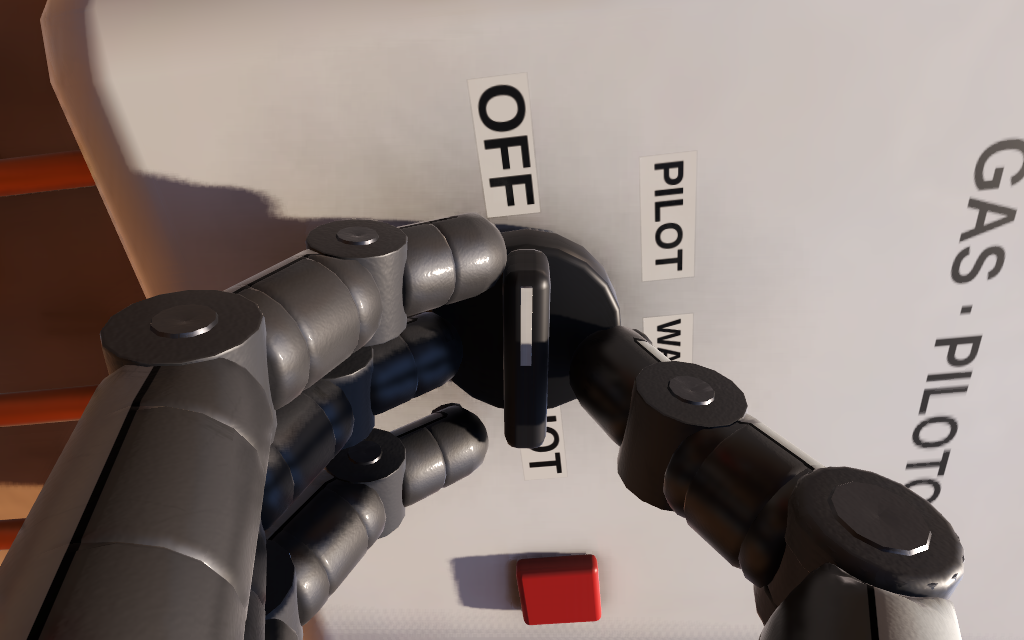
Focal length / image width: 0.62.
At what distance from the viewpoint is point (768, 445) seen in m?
0.10

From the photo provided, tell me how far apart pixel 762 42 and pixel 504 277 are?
0.07 m

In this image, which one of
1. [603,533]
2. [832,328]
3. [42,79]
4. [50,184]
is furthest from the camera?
[42,79]

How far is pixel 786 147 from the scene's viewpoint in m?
0.13

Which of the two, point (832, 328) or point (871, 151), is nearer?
point (871, 151)

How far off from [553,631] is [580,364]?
0.12 m

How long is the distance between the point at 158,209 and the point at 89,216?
266 mm

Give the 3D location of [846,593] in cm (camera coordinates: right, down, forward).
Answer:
(4.0, 3.2, 7.6)

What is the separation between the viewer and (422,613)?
20.4 cm

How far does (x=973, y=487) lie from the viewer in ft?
0.57

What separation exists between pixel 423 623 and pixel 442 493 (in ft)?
0.19

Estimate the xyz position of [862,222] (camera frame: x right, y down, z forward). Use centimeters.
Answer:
(7.5, -2.1, 13.8)

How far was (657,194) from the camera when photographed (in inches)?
5.32

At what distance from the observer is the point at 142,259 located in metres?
0.15

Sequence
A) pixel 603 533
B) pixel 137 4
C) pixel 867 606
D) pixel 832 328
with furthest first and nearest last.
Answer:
pixel 603 533, pixel 832 328, pixel 137 4, pixel 867 606

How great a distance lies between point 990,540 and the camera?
0.18m

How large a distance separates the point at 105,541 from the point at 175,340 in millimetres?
29

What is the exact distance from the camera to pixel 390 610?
0.20 metres

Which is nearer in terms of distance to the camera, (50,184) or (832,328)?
(832,328)

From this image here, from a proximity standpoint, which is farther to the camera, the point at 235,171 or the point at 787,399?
the point at 787,399

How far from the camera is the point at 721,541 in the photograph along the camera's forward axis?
9.8cm

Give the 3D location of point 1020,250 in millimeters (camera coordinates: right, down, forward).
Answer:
(111, -15, 140)

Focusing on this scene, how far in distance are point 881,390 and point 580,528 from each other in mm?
87
